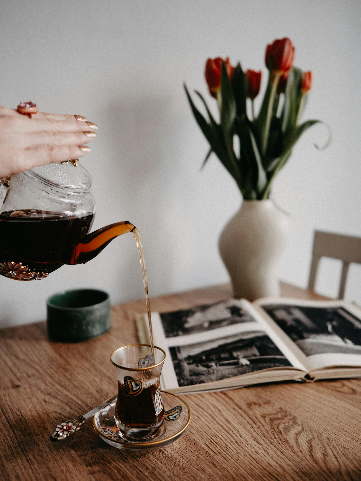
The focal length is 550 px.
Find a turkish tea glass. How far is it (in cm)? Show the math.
Position in the image: (138, 390)
Opposite edges: (138, 344), (139, 439)
Apparent size = √((139 − 138)² + (439 − 344)²) = 95 px
Physical size ≈ 10.1 cm
Depth = focal length × physical size ÷ apparent size = 550 × 10.1 ÷ 95 = 58.5 cm
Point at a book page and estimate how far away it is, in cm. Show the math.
Position in the image: (215, 344)
Opposite edges: (155, 344), (274, 344)
Apparent size = 274 − 155 = 119 px
Physical size ≈ 16.5 cm
Depth = focal length × physical size ÷ apparent size = 550 × 16.5 ÷ 119 = 76.3 cm
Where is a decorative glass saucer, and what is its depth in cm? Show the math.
Position in the image: (154, 441)
Opposite edges: (97, 433), (190, 418)
Apparent size = √((190 − 97)² + (433 − 418)²) = 94 px
Physical size ≈ 10.1 cm
Depth = focal length × physical size ÷ apparent size = 550 × 10.1 ÷ 94 = 59.1 cm
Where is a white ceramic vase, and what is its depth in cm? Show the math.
Position in the image: (254, 248)
Opposite edges: (249, 299), (259, 200)
Apparent size = √((259 − 249)² + (299 − 200)²) = 100 px
Physical size ≈ 17.0 cm
Depth = focal length × physical size ÷ apparent size = 550 × 17.0 ÷ 100 = 93.5 cm
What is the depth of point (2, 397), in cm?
66.7
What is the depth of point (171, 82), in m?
0.984
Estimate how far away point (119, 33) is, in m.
0.902
